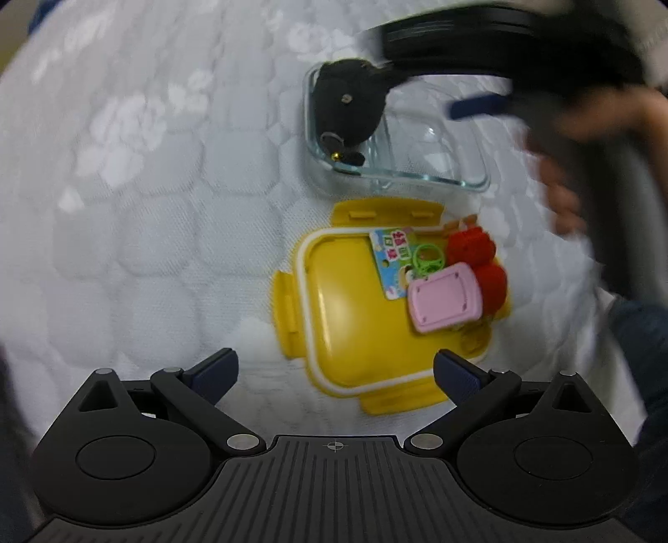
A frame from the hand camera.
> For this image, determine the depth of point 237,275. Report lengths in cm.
~23.6 cm
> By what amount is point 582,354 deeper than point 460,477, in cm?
~27.8 cm
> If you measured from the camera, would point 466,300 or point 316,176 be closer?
point 466,300
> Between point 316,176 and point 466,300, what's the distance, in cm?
~17.3 cm
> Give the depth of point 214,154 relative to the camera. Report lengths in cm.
~25.8 cm
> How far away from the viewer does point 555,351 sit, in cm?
~30.9 cm
